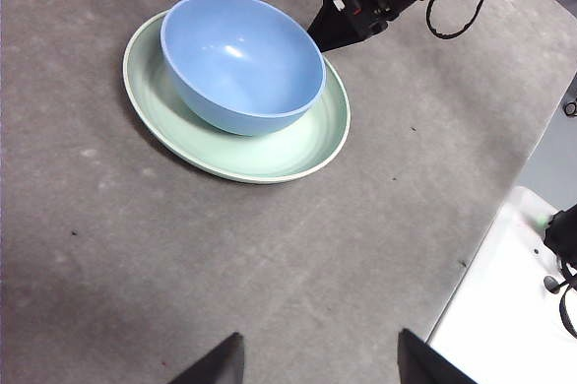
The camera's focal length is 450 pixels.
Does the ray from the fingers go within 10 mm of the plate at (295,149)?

nope

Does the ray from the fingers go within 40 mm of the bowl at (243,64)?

nope

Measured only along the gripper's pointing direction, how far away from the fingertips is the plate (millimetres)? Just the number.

313

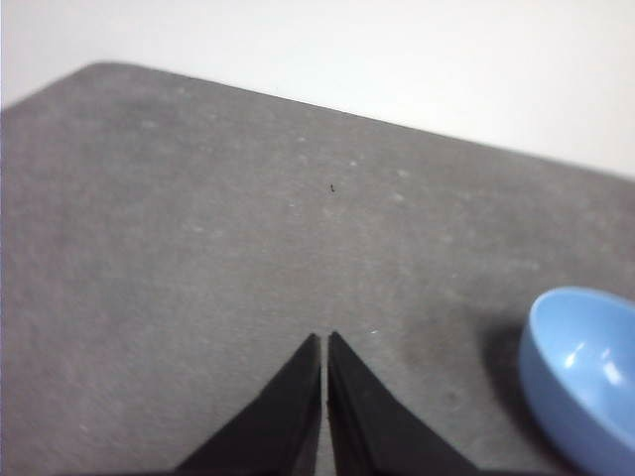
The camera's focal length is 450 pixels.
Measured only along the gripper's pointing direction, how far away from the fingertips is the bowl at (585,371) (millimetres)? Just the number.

150

